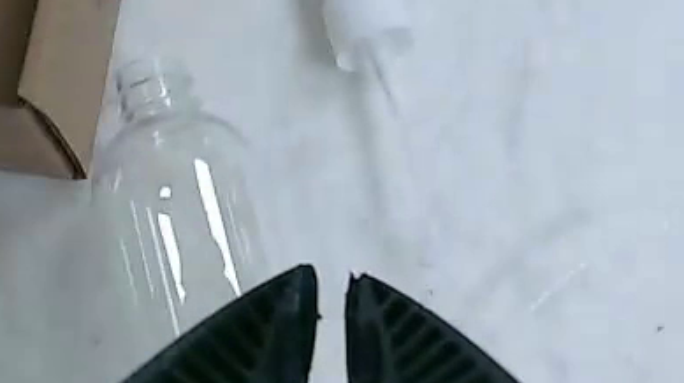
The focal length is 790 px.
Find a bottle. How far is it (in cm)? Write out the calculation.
Pixel: (169, 180)
Edge pixels: (101, 212), (245, 189)
Span in the image = √((245 - 101)² + (212 - 189)²) = 146 px
Real span ≈ 3.9 cm
Depth = focal length · real span / span in the image = 790 · 3.9 / 146 = 21.1 cm
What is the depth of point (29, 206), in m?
0.212
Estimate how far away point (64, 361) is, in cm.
20.2
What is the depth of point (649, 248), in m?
0.232
